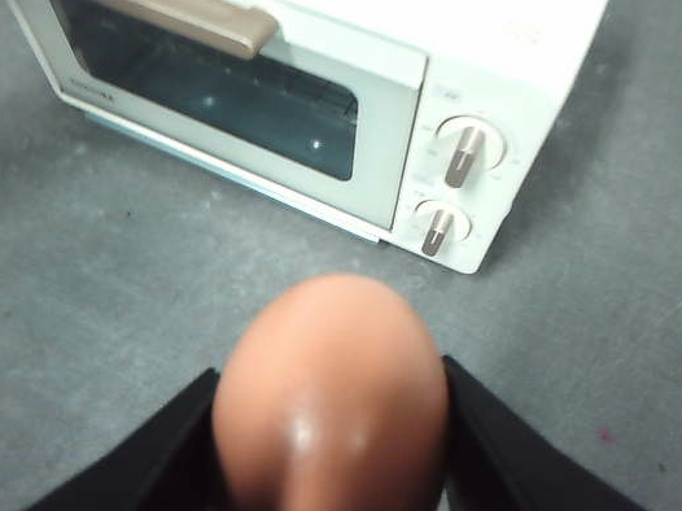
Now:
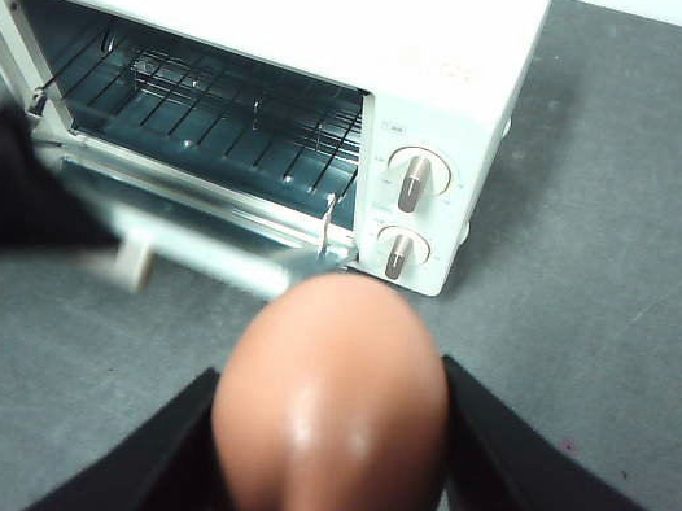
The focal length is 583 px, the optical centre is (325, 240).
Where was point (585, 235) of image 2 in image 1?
[631, 212]
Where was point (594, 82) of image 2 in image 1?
[647, 46]
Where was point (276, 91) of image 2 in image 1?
hidden
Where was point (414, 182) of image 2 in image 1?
[466, 156]
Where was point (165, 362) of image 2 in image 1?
[186, 331]
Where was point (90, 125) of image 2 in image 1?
[111, 74]
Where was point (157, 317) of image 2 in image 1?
[178, 283]
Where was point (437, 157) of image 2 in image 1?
[493, 129]
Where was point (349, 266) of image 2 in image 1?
[381, 238]
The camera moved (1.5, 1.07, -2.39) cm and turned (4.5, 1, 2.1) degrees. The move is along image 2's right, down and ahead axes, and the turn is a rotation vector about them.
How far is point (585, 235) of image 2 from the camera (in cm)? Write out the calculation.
Same point in image 1: (631, 212)
Lens distortion: small
Corrected for the turn = (631, 212) rotated by (-4.5, -1, -2.1) degrees = (617, 247)
Shift in x = 617 - 585 = 32 px
Pixels from centre = 617 - 325 = 292 px
Depth = (focal length * move right - pixels from centre * move ahead) / shift = (583 * 1.5 - 292 * (-2.39)) / 32 = (874.5 - (-697.88)) / 32 = 1572.38 / 32 = 49.1 cm
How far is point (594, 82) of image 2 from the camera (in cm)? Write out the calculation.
Same point in image 1: (647, 46)
Lens distortion: small
Corrected for the turn = (647, 46) rotated by (-4.5, -1, -2.1) degrees = (620, 86)
Shift in x = 620 - 594 = 26 px
Pixels from centre = 620 - 325 = 295 px
Depth = (focal length * move right - pixels from centre * move ahead) / shift = (583 * 1.5 - 295 * (-2.39)) / 26 = (874.5 - (-705.05)) / 26 = 1579.55 / 26 = 60.8 cm
